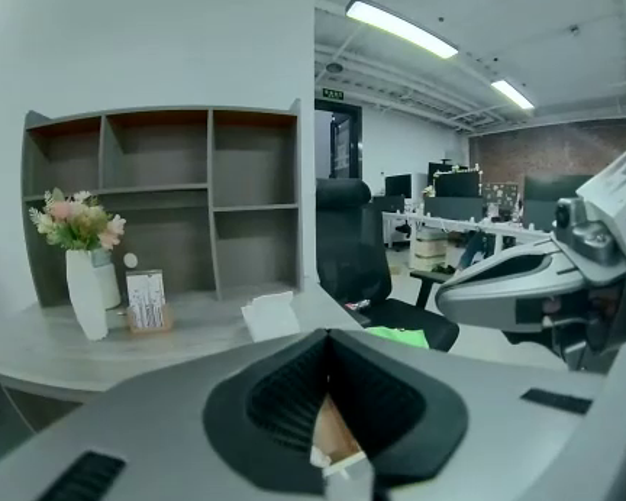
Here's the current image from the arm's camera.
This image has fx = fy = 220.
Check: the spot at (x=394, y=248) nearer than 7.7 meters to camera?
Yes.
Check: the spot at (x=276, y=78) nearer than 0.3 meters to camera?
No.
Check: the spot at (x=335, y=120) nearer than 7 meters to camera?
Yes.
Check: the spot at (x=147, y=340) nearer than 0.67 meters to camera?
Yes.
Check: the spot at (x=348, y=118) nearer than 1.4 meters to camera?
No.
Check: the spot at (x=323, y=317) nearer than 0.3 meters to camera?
No.
